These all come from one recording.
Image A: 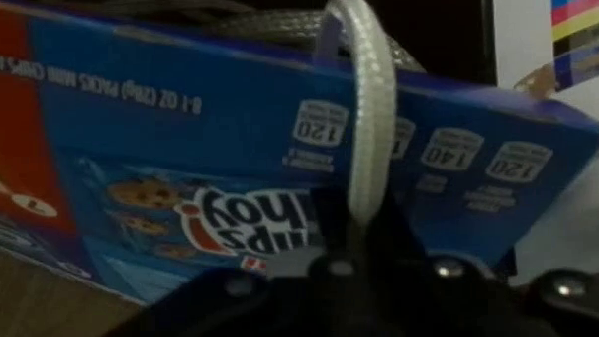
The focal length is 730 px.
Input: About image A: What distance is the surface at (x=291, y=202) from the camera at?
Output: about 17.6 cm
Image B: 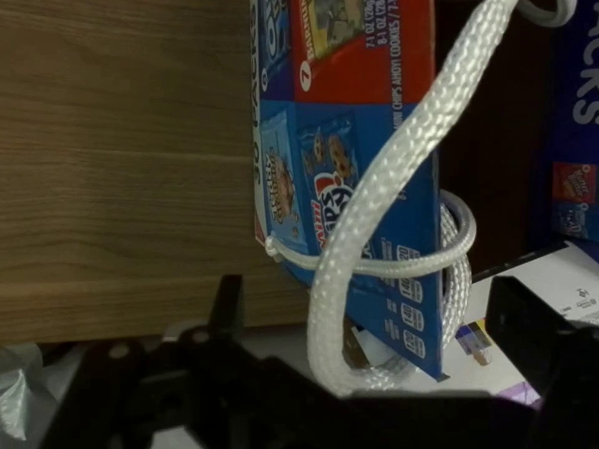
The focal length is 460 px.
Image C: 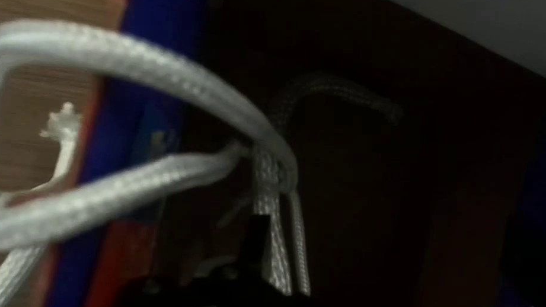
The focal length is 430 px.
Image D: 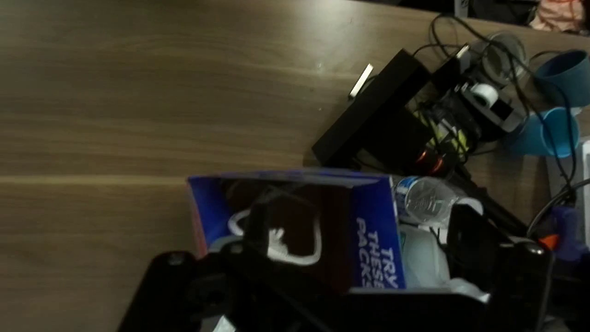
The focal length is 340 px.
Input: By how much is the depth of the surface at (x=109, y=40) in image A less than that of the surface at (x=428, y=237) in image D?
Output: 30.9 cm
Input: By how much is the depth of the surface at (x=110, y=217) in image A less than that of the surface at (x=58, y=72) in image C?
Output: 9.3 cm
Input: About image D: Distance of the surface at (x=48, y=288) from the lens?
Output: about 42.9 cm
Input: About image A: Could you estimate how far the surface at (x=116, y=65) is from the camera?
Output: about 14.1 cm
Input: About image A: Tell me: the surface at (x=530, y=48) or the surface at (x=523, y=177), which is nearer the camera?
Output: the surface at (x=523, y=177)
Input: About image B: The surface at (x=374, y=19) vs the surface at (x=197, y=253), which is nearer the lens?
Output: the surface at (x=374, y=19)
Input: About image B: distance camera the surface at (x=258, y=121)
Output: about 33.9 cm
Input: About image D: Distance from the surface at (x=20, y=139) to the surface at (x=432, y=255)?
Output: about 53.4 cm
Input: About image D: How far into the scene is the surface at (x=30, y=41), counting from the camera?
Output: about 42.5 cm
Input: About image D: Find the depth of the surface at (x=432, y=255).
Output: about 42.5 cm
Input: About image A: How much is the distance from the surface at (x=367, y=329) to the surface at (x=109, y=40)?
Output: about 7.1 cm
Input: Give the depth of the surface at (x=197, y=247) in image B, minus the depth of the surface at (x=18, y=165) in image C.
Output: 9.0 cm
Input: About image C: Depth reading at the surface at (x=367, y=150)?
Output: about 32.5 cm
